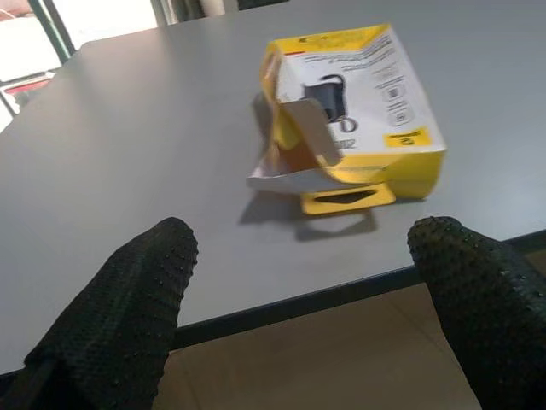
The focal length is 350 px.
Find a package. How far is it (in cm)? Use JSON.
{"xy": [351, 112], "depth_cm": 23.6}
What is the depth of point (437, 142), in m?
0.187
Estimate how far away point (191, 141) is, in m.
0.303
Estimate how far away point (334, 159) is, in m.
0.175
